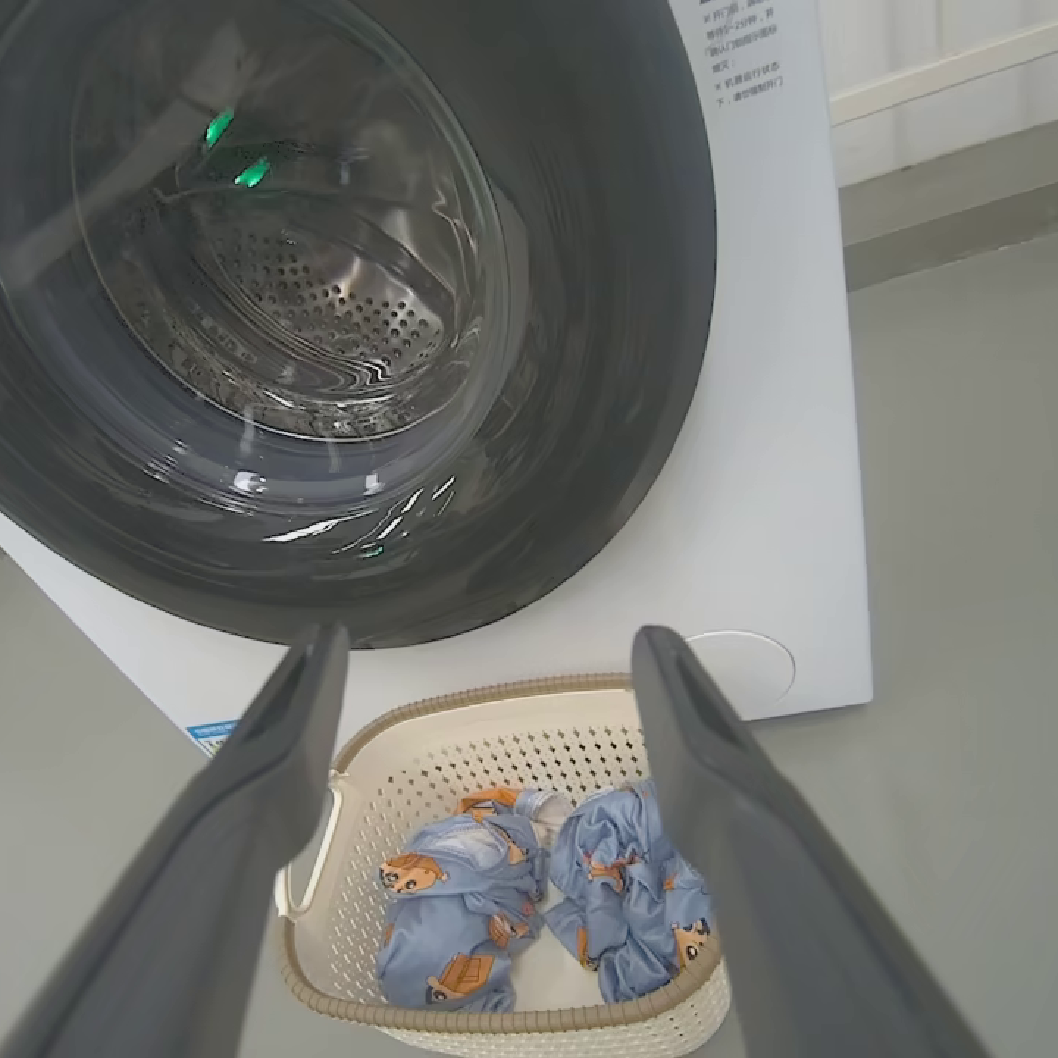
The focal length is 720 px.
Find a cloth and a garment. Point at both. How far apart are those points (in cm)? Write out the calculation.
Cloth: pixel (465, 879), depth: about 50.2 cm
Garment: pixel (628, 920), depth: about 46.2 cm
Difference across the image: about 10.6 cm
Depth difference = 50.2 - 46.2 = 4.0 cm
Total distance = sqrt(difference across the image^2 + depth difference^2) = sqrt(10.6^2 + 4.0^2) = 11.3 cm
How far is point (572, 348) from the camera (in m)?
0.37
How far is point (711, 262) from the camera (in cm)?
31.0
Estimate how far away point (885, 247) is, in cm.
104.6
